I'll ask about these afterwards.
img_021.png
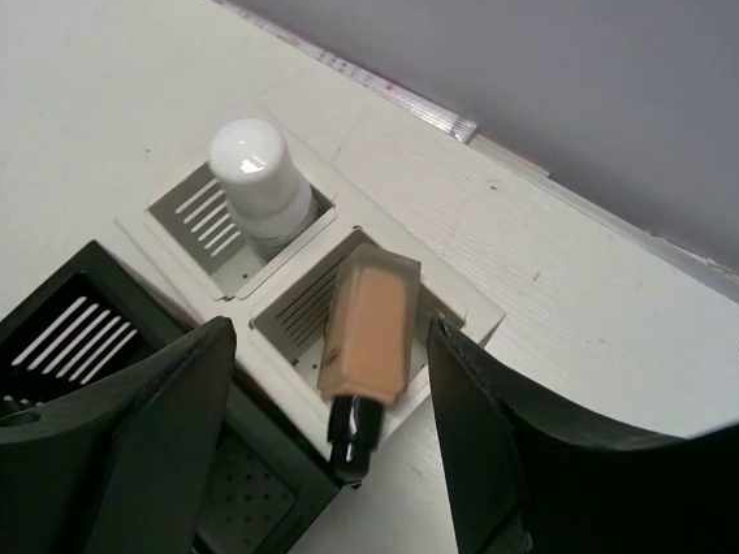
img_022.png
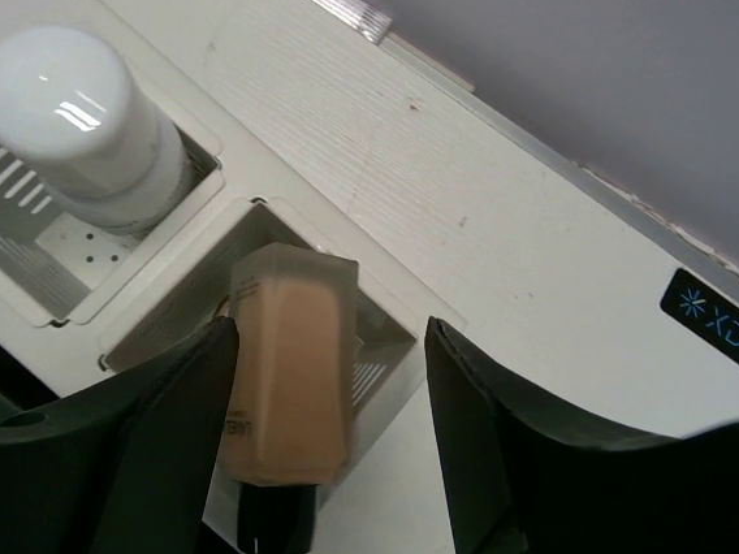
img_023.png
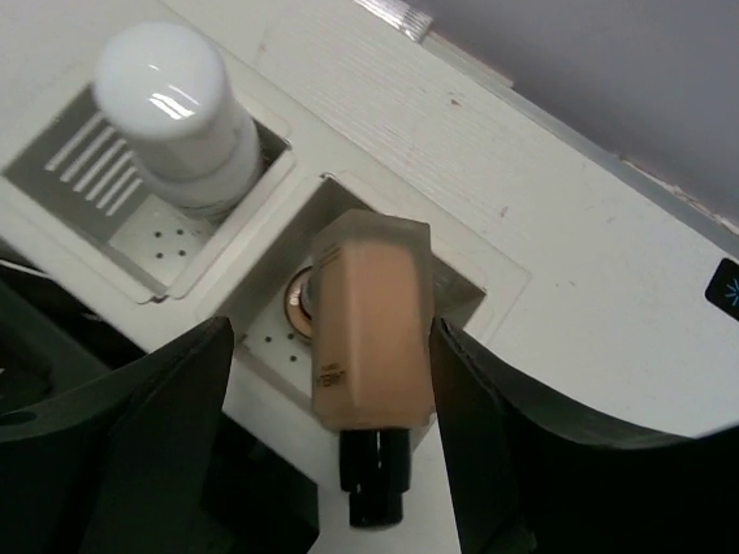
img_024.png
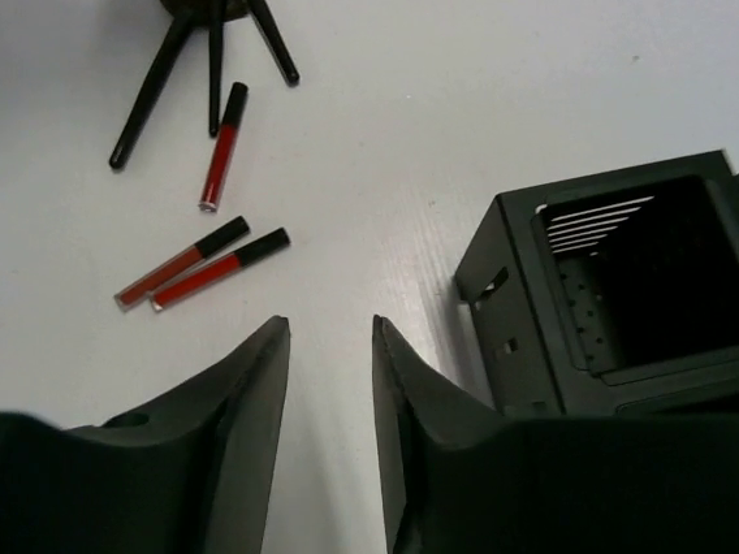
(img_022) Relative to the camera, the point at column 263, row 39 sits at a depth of 32 centimetres.
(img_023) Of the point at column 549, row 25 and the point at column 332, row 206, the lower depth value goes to the point at column 332, row 206.
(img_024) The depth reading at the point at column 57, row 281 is 35 centimetres.
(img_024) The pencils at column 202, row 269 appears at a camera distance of 35 centimetres.
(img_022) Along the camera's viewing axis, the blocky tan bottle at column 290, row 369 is 15 centimetres out.
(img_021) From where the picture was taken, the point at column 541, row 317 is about 38 centimetres away.
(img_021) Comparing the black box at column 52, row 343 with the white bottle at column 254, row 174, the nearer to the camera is the white bottle.
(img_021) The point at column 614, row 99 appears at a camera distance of 34 centimetres.
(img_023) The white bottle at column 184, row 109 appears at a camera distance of 13 centimetres.
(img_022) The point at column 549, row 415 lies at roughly 8 centimetres from the camera.
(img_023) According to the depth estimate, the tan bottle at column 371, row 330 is 16 centimetres from the camera.
